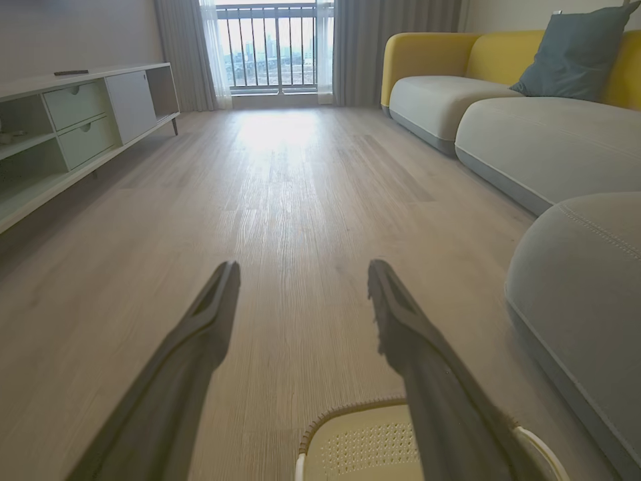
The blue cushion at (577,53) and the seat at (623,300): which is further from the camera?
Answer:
the blue cushion
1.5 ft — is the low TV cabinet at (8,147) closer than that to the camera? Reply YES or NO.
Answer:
NO
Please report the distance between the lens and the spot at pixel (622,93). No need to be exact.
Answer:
about 4 ft
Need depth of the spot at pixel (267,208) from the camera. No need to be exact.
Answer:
about 4 ft
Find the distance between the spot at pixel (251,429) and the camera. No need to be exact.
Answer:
about 2 ft
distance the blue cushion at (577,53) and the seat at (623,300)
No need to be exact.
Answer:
about 5 ft
